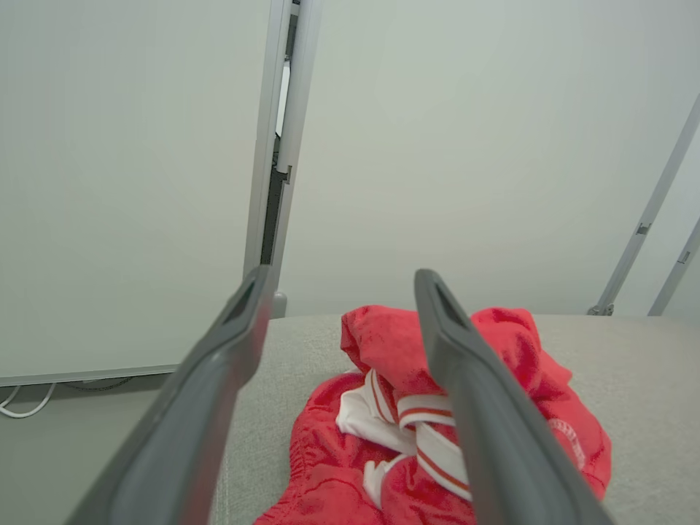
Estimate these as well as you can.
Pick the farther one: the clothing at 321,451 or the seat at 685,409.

The seat is the farther one.

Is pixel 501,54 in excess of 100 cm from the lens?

No.

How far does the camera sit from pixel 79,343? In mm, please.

Somewhere near 623 mm.

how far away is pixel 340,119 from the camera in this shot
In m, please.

It's roughly 0.629 m from the lens.

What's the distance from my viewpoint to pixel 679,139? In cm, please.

The depth is 98.1 cm.

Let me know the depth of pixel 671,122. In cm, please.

Its depth is about 95.3 cm.

